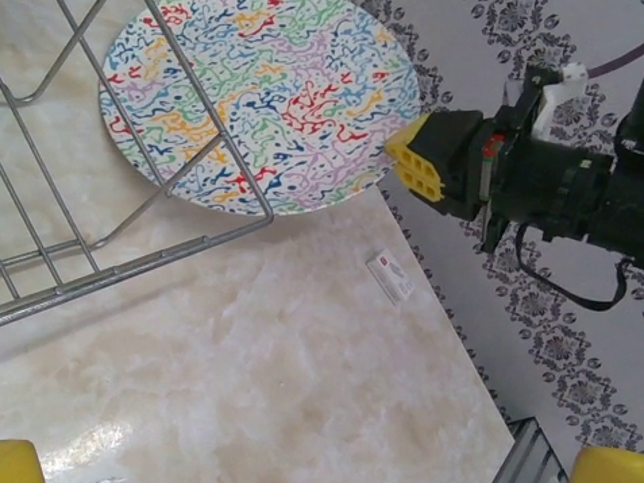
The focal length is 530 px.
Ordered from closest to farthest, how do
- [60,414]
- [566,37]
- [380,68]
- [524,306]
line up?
[60,414], [380,68], [566,37], [524,306]

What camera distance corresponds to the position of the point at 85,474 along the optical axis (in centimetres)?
27.7

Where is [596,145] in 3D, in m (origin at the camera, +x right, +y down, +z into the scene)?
(0.287, -0.100, 0.572)

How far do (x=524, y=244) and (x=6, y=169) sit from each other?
53.4cm

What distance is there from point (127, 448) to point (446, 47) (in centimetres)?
55.1

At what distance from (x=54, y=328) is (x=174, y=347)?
79 millimetres

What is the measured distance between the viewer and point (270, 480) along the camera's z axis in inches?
14.07

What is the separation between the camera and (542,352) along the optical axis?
2.114 ft

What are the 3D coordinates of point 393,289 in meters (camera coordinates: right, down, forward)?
(0.074, 0.050, 0.555)

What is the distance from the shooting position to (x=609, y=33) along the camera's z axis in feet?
1.79

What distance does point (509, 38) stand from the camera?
1.968ft

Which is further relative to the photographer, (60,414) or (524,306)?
(524,306)

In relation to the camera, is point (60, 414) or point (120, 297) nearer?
point (60, 414)

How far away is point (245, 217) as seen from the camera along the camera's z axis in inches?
17.99

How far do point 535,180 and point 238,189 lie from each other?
0.19 metres

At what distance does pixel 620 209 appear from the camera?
1.045 ft

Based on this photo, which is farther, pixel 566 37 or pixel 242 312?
pixel 566 37

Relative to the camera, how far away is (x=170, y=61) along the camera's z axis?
0.43 meters

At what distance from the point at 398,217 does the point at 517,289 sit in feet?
0.57

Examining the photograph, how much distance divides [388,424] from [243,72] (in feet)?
1.07

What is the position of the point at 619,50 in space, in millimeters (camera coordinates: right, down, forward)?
(293, -188, 545)

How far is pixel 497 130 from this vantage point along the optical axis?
336mm

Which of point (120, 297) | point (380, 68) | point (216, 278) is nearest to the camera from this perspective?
point (120, 297)
